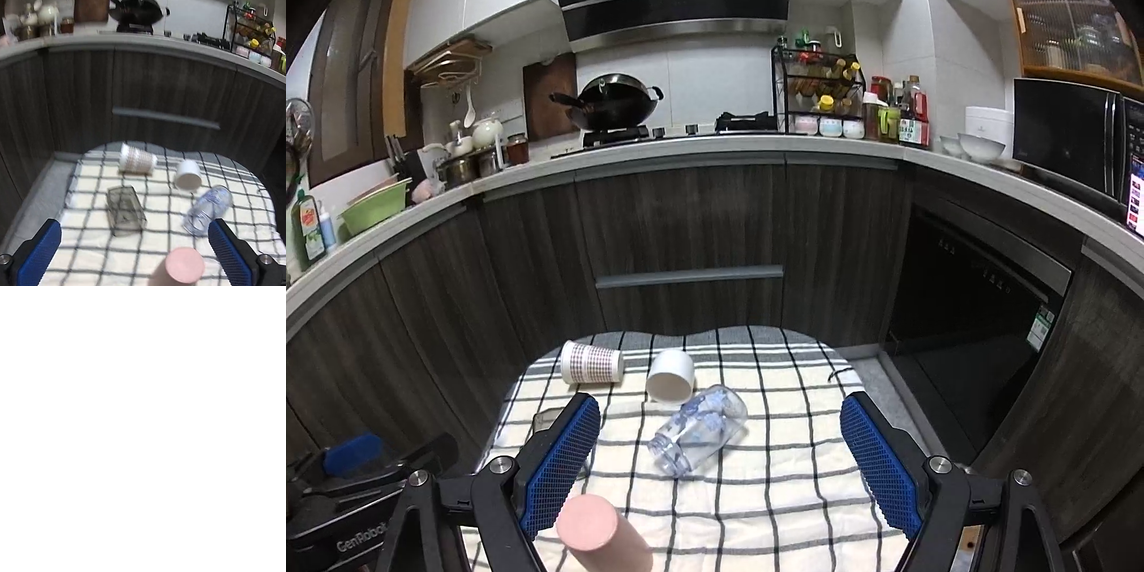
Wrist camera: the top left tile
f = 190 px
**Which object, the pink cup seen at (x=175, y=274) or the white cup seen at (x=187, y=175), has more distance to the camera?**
The white cup

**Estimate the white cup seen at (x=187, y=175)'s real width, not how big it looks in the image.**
6.4 centimeters

